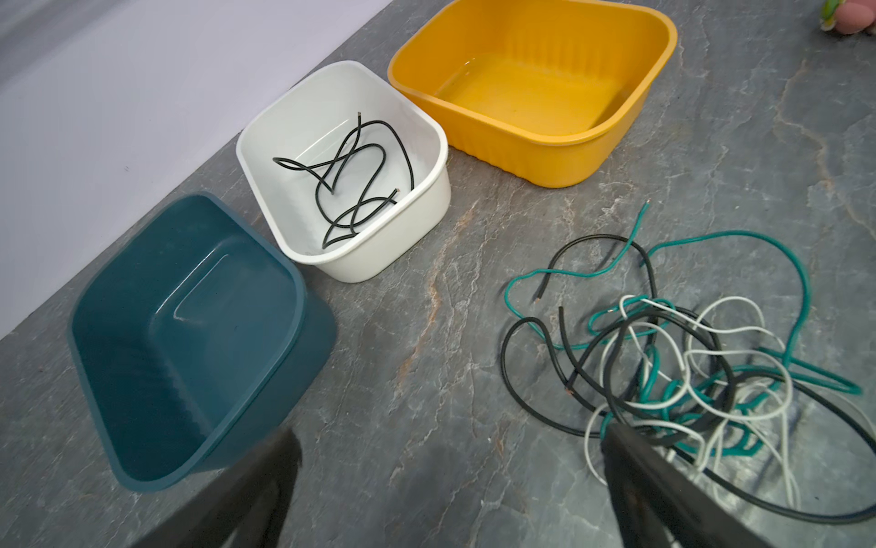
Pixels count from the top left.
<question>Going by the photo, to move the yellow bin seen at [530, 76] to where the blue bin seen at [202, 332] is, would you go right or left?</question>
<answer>left</answer>
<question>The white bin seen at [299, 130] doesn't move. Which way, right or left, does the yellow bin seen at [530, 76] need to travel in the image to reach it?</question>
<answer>left</answer>
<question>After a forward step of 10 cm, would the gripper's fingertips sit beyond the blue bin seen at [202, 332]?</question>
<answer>No.</answer>
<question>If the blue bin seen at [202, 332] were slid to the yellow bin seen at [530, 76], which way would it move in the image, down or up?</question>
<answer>up</answer>
